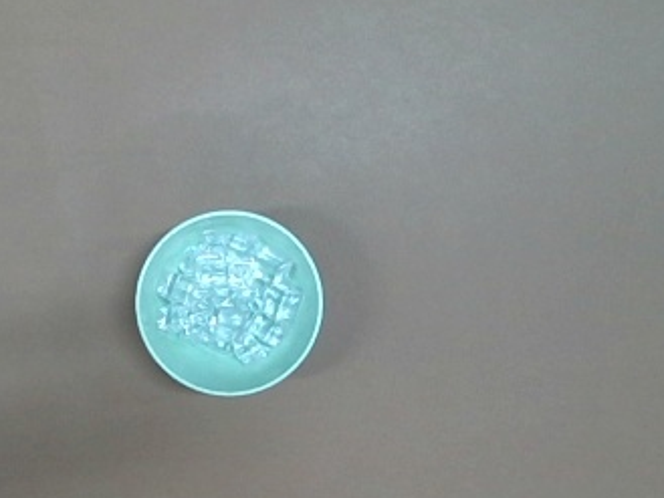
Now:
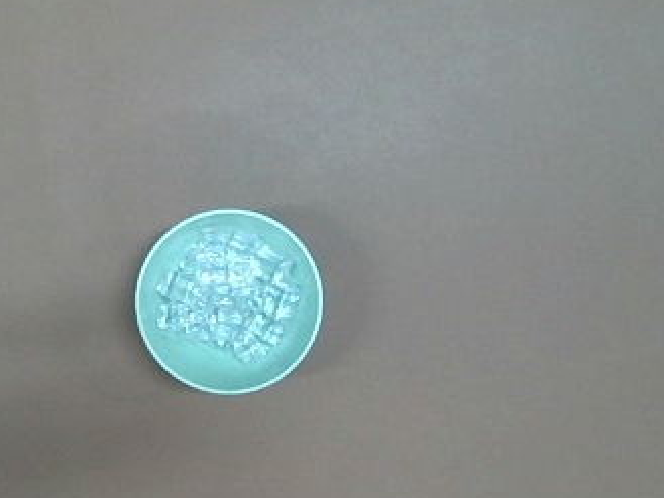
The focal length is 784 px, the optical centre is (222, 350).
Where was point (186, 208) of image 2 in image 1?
[186, 210]
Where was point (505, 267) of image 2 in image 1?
[504, 268]
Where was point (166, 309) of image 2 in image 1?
[166, 311]
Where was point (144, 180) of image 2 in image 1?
[144, 182]
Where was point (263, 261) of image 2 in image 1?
[263, 262]
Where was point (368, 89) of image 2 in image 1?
[367, 91]
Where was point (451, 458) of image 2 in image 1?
[450, 459]
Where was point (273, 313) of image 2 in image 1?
[273, 315]
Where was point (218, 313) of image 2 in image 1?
[219, 315]
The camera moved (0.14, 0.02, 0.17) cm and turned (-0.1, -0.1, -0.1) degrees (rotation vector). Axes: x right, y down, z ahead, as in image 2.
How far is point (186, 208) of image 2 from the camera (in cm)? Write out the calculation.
Match in image 1: (186, 210)
Lens distortion: small
With the camera's turn undone = (186, 210) rotated by (0.1, 0.1, 0.1) degrees = (188, 209)
Shift in x = 188 − 186 = 2 px, too small to triangulate
Depth ≈ 59.7 cm
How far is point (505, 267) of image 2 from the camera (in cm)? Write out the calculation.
Match in image 1: (504, 268)
Lens distortion: small
With the camera's turn undone = (504, 268) rotated by (0.1, 0.1, 0.1) degrees = (506, 267)
Shift in x = 506 − 505 = 1 px, too small to triangulate
Depth ≈ 60.3 cm
